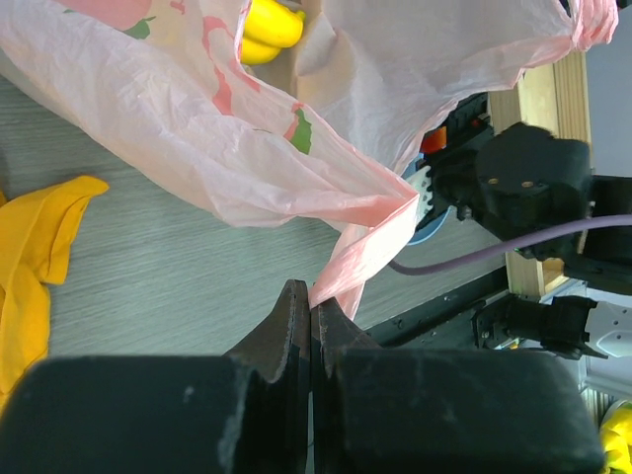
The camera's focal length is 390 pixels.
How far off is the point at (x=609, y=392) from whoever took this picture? 845mm.
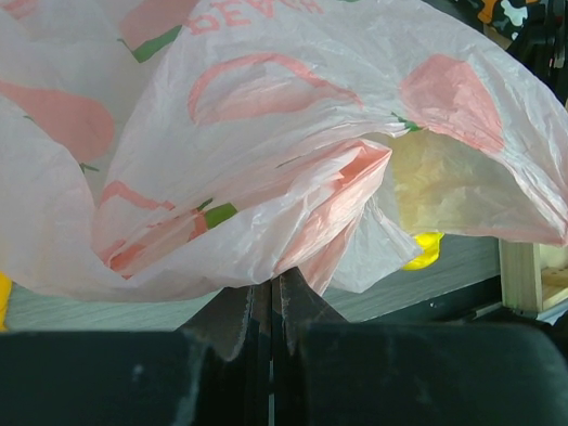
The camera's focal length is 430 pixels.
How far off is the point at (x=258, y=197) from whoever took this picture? 132mm.
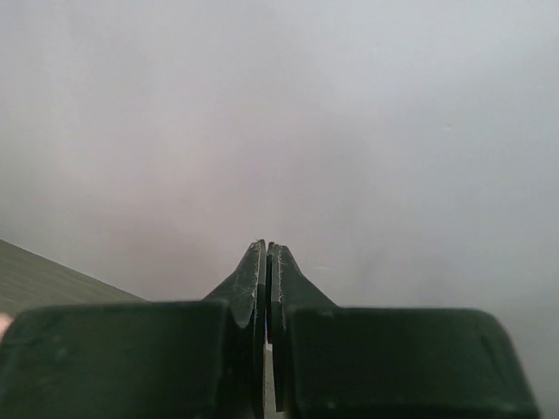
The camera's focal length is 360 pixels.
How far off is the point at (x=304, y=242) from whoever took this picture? 381mm.
